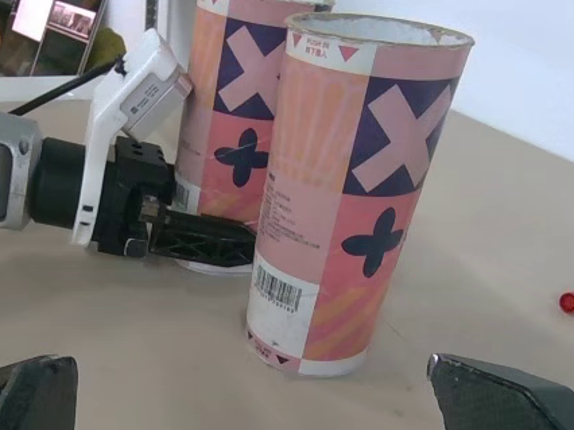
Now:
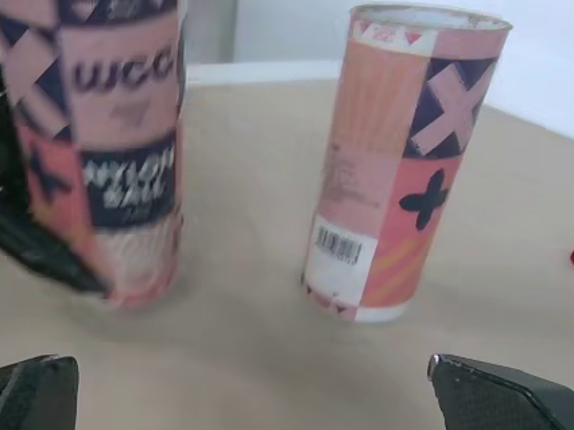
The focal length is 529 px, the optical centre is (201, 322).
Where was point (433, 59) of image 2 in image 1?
[372, 79]
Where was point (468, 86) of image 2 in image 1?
[418, 113]
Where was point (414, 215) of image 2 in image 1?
[360, 259]
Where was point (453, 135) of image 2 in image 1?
[403, 169]
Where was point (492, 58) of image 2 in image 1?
[449, 79]
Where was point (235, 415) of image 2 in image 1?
out of view
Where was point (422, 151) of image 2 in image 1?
[366, 186]
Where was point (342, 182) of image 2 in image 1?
[278, 218]
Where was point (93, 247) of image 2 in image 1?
moved
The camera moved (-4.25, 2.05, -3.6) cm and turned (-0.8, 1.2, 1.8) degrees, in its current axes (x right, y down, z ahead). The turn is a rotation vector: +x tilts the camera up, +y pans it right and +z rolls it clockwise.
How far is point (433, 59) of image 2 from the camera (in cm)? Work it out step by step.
Match in image 1: (372, 79)
Lens distortion: small
Without the rotation = (372, 79) rotated by (0.8, -1.2, -1.8) degrees = (353, 66)
Parallax in x = 353 - 433 = -80 px
Pixels from centre = 353 - 201 = 152 px
Depth = (focal length · move right - pixels from centre · move ahead) / parallax = (529 · (-4.25) - 152 · (-3.6)) / (-80) = (-2248.25 - (-547.2)) / (-80) = -1701.05 / (-80) = 21.3 cm
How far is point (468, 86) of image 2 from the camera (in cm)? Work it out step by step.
Match in image 1: (418, 113)
Lens distortion: small
Without the rotation = (418, 113) rotated by (0.8, -1.2, -1.8) degrees = (400, 100)
Parallax in x = 400 - 468 = -68 px
Pixels from centre = 400 - 201 = 199 px
Depth = (focal length · move right - pixels from centre · move ahead) / parallax = (529 · (-4.25) - 199 · (-3.6)) / (-68) = (-2248.25 - (-716.4)) / (-68) = -1531.85 / (-68) = 22.5 cm
